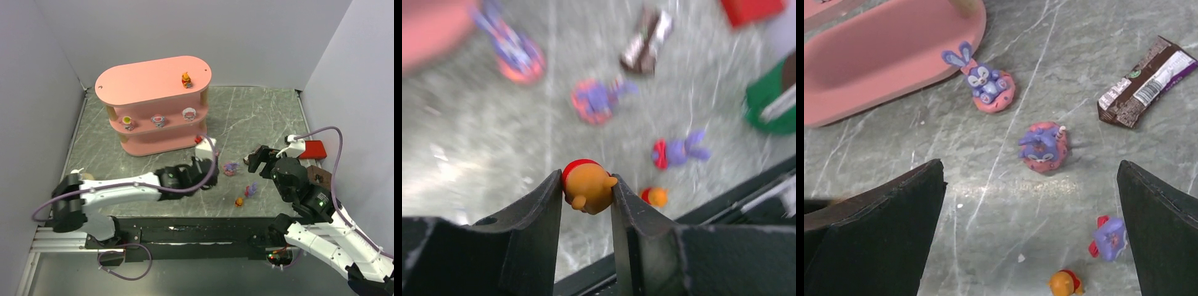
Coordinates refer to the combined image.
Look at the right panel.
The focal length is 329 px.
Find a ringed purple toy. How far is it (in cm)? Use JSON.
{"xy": [1042, 147], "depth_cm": 35.2}
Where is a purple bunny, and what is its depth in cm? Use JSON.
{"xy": [981, 80], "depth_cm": 42.8}
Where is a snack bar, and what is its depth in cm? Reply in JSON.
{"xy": [1148, 82], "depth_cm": 37.6}
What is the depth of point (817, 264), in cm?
6.7
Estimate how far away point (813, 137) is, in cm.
55.2
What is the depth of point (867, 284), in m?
0.086
